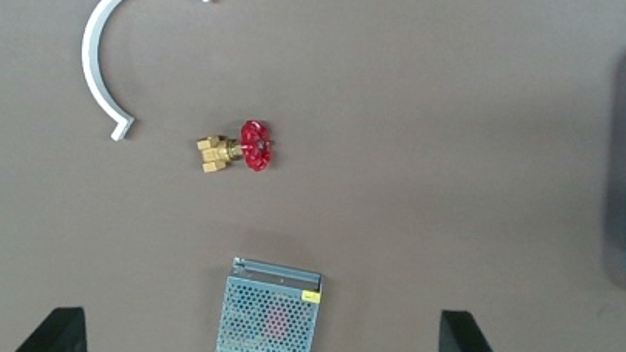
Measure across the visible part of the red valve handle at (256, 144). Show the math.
Physical size ≈ 5.0 cm
Endpoints: (256, 121), (256, 170)
Size in the image = 170 - 121 = 49 px
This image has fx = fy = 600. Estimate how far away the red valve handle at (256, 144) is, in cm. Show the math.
Distance from the camera = focal length * physical size / size in the image = 600 * 5.0 / 49 = 61.2 cm
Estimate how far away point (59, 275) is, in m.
0.672
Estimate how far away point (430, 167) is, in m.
0.634
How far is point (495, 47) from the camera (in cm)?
61.4
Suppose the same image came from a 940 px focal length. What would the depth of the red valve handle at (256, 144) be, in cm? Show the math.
Distance from the camera = focal length * physical size / size in the image = 940 * 5.0 / 49 = 95.9 cm
